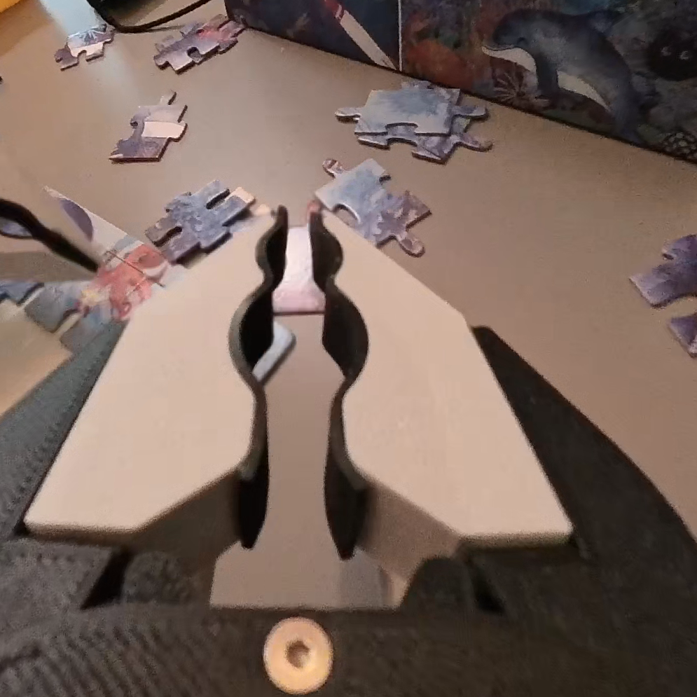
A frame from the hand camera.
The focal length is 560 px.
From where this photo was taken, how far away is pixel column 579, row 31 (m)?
0.22 meters
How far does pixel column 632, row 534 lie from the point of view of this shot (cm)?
7 centimeters
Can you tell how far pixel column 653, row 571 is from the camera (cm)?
7 centimeters
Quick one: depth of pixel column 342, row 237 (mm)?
118 millimeters
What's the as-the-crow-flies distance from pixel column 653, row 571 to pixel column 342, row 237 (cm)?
8 centimeters
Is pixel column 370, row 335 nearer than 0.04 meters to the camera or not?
No
